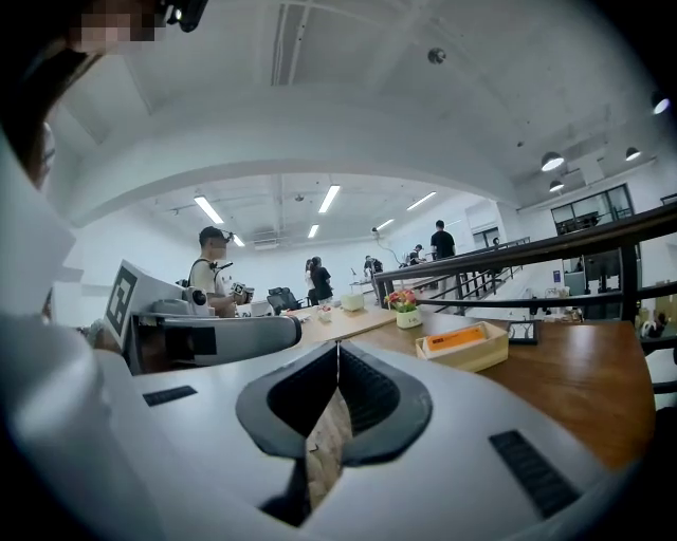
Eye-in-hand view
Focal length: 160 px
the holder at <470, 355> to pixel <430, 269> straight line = 0.66 m
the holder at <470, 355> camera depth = 0.29 m
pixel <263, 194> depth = 3.53 m
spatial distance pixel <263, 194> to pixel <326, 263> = 2.81 m
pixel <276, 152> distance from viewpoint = 1.26 m
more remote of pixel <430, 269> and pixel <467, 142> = pixel <467, 142>
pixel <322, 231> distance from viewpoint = 5.42 m
